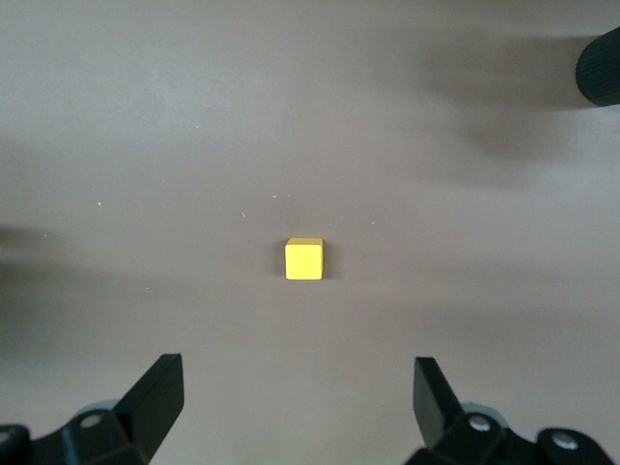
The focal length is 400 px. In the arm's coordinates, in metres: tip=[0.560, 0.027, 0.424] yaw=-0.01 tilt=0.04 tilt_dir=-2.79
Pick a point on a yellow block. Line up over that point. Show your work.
Yellow block: pixel (303, 252)
Spot straight below the gripper: (328, 226)
Gap right in the picture ≈ -0.034 m
Gap up in the picture ≈ -0.030 m
Picture right, in the arm's axes = (cos(yaw), sin(yaw)) = (cos(-0.01), sin(-0.01)) = (1.000, -0.010)
Picture up, in the arm's axes = (-sin(yaw), cos(yaw)) = (0.010, 1.000)
Move = gap right · picture right + gap up · picture up = -0.034 · (1.000, -0.010) + (-0.030) · (0.010, 1.000) = (-0.034, -0.030) m
Target = tip + move = (0.560, 0.027) + (-0.034, -0.030) = (0.526, -0.003) m
Length of the move = √((-0.034)² + (-0.030)²) = 0.045 m
Already lined up (within 0.02 m)? 0.045 ≥ 0.02, so no
